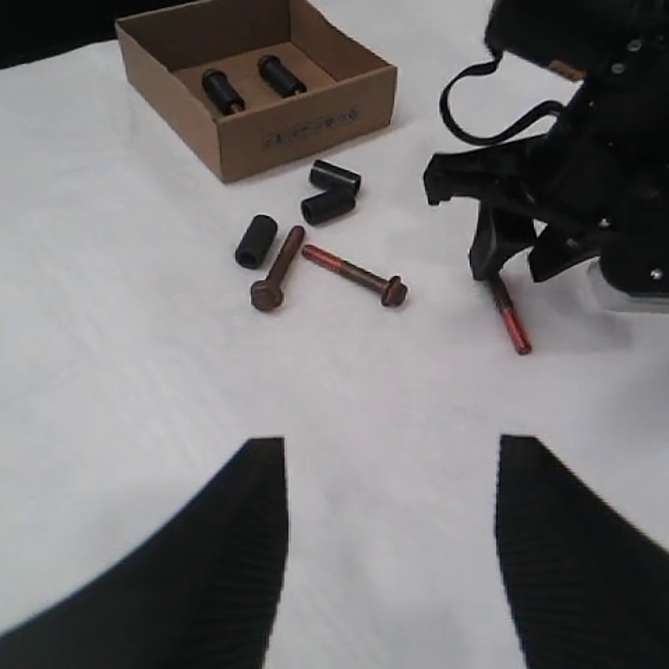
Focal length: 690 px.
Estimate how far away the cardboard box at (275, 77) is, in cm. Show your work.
Actual size ≈ 16.9 cm
Edges: (151, 107), (376, 53)
Size in pixels = √((376 - 151)² + (107 - 53)²) = 231 px
Distance from the camera = focal length × actual size / size in pixels = 690 × 16.9 / 231 = 50.5 cm
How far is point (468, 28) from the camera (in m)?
0.672
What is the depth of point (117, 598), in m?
0.070
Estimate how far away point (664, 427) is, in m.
0.394
